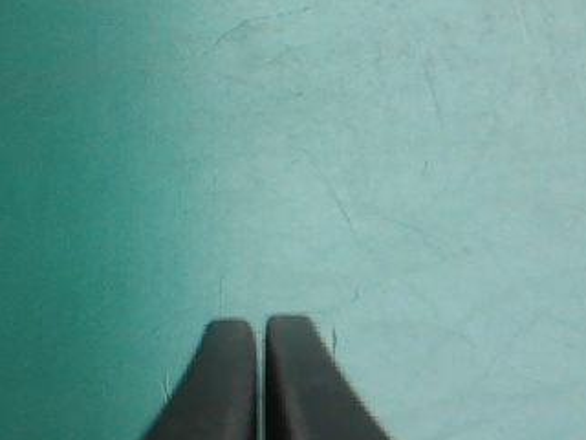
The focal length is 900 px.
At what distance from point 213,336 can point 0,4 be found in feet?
0.841

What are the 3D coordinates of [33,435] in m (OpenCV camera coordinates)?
(-0.077, 0.063, 0.272)

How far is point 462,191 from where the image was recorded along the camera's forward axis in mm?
307

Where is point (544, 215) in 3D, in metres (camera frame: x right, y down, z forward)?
(0.083, -0.002, 0.305)

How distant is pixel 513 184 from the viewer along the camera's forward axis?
1.014ft

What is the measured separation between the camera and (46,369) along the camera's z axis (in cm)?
27.9

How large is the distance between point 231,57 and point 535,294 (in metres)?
0.131

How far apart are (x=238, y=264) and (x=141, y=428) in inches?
2.28

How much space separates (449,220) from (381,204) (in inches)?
0.89

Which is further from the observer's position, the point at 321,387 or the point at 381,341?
the point at 381,341

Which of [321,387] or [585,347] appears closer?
[321,387]

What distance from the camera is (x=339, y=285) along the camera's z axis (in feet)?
0.961

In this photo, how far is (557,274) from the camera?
11.73 inches

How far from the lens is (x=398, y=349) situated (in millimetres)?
286

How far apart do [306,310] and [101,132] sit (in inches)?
3.68

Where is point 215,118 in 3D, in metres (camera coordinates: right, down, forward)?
(-0.027, -0.035, 0.313)

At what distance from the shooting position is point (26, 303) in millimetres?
285

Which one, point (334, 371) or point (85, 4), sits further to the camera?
point (85, 4)

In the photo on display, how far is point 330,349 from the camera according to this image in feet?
0.935

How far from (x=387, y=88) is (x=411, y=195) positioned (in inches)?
1.63

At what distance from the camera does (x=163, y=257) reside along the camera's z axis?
0.962ft
